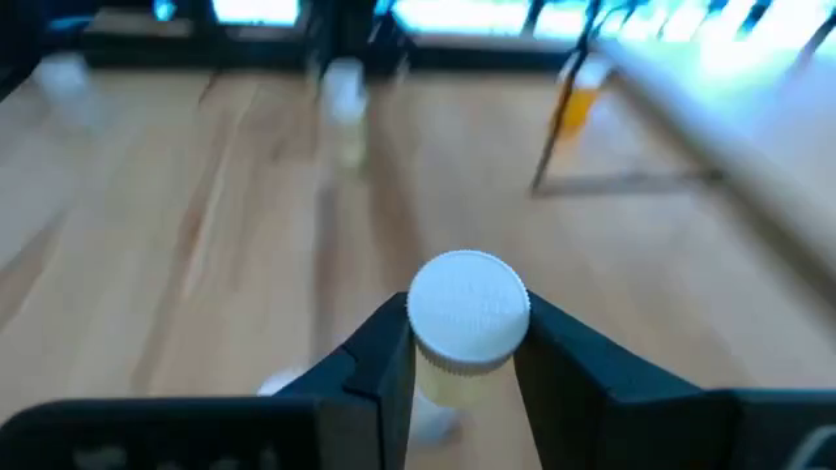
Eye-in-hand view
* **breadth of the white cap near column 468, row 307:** 0.025 m
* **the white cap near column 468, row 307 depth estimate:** 0.087 m
